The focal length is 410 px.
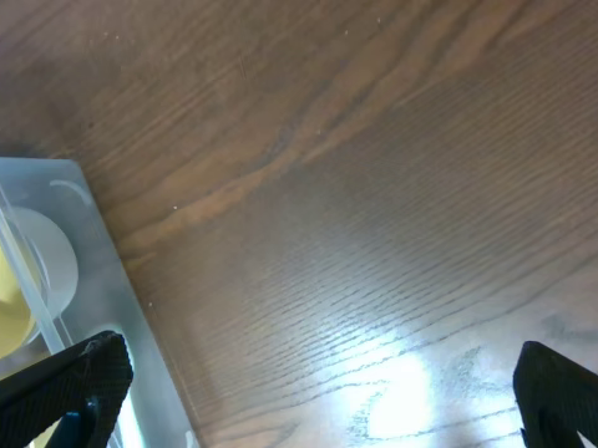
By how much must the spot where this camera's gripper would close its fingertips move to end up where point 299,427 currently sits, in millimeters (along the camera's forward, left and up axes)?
(241, 3, -135)

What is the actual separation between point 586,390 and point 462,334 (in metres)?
0.240

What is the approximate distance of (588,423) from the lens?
0.216 ft

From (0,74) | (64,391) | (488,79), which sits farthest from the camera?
(0,74)

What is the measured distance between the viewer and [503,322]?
282 millimetres

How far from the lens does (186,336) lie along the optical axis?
34.4cm

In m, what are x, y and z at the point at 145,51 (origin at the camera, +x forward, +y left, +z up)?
(0.304, 0.114, 0.129)

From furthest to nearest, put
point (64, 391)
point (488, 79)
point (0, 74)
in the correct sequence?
point (0, 74), point (488, 79), point (64, 391)

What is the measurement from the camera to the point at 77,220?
1.090 ft

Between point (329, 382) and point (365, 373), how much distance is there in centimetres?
3.1

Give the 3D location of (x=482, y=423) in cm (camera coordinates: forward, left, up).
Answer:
(30.0, -14.0, -15.2)

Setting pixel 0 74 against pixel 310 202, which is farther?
pixel 0 74

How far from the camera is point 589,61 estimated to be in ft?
0.790

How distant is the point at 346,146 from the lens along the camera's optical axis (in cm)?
28.4

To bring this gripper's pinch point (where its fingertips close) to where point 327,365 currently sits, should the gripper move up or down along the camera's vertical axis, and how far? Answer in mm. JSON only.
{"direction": "down", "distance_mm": 77}

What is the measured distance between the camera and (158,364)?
355 mm

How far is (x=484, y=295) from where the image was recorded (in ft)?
0.924

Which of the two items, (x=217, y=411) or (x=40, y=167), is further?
(x=217, y=411)

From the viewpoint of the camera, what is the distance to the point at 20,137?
0.342 m

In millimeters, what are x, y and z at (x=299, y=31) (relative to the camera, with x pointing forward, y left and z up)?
(276, -1, 132)

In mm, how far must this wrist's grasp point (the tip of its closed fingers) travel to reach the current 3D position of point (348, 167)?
208

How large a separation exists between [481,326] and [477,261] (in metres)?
0.049

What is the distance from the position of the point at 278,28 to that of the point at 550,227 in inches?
9.05

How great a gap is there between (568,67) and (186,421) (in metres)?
0.402

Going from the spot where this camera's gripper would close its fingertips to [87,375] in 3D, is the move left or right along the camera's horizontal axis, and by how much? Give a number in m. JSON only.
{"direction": "left", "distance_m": 0.048}

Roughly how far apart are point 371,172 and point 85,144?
0.229 metres

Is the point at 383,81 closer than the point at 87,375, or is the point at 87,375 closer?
the point at 87,375
